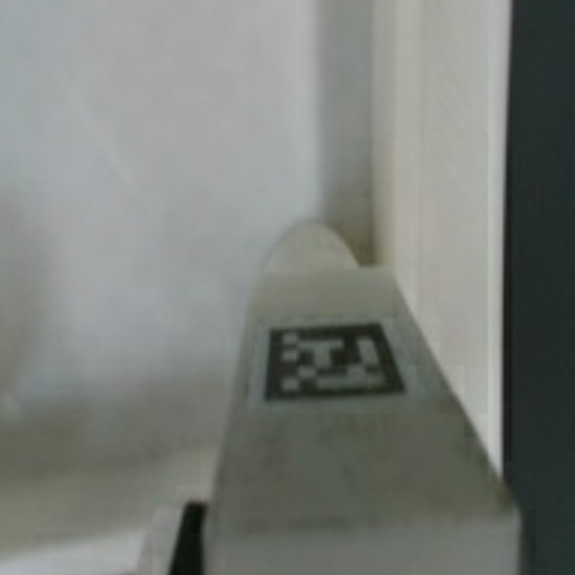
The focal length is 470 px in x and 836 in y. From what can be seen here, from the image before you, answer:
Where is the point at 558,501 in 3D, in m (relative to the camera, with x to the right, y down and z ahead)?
(0.089, 0.039, 0.153)

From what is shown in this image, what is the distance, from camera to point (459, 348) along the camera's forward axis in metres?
0.119

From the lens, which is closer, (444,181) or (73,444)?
(444,181)

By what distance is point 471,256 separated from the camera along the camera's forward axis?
0.116 meters

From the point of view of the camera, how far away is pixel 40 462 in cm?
14.4

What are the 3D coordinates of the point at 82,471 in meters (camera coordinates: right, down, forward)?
(-0.062, 0.031, 0.145)

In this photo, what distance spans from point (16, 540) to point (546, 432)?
0.525 feet

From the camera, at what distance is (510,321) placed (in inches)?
5.73

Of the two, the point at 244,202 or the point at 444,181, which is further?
the point at 244,202

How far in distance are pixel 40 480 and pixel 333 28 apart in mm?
115

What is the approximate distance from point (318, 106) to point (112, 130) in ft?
0.191

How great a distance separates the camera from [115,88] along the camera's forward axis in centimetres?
13.3

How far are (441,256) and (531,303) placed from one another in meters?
0.048

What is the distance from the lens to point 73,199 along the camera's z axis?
136mm

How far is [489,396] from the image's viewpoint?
121 mm

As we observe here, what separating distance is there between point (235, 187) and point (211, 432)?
43 millimetres

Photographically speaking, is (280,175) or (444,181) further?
(280,175)

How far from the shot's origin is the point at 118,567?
130 mm

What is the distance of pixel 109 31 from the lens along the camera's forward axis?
13.1 centimetres

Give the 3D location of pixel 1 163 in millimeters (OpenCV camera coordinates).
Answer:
(-79, -19, 134)

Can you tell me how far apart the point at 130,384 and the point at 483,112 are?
0.106m
